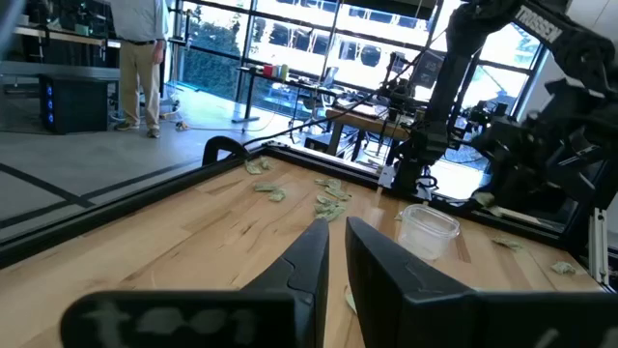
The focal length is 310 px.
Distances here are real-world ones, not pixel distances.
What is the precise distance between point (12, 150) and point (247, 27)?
2.777m

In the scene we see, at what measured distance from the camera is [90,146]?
287.4cm

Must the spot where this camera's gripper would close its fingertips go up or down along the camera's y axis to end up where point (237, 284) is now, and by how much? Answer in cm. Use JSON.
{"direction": "down", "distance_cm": 10.1}

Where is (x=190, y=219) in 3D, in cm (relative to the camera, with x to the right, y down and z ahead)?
(-17.5, 6.1, 45.3)

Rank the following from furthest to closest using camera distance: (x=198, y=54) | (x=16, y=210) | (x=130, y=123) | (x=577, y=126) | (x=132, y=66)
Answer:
(x=198, y=54)
(x=130, y=123)
(x=132, y=66)
(x=16, y=210)
(x=577, y=126)

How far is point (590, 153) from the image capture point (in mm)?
441

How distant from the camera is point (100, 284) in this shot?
12.05 inches

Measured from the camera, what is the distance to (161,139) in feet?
11.318

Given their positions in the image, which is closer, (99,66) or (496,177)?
(496,177)

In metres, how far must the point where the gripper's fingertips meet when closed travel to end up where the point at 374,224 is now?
0.486

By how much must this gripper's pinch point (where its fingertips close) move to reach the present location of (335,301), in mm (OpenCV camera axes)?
(18, 124, 252)

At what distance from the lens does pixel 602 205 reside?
0.608m

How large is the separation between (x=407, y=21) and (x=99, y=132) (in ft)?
12.132

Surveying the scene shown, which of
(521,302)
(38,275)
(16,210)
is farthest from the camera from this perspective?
(16,210)

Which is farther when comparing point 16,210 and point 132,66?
point 132,66

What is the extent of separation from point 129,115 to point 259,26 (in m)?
1.882

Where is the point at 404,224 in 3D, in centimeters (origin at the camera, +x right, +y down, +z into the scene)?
(15.7, 8.0, 52.9)

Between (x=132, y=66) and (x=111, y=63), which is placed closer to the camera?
(x=132, y=66)

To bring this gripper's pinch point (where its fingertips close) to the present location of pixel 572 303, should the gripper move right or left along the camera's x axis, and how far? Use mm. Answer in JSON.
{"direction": "right", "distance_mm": 20}

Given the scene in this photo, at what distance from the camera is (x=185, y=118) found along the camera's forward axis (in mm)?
4057

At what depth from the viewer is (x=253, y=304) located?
1.39 inches

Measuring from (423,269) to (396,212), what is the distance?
0.613 meters

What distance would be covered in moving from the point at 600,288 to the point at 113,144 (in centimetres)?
351.9

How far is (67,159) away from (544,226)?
10.240ft

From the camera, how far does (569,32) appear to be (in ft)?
1.488

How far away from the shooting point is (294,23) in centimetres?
383.3

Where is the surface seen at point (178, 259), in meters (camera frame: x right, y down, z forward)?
(-0.157, 0.096, 0.367)
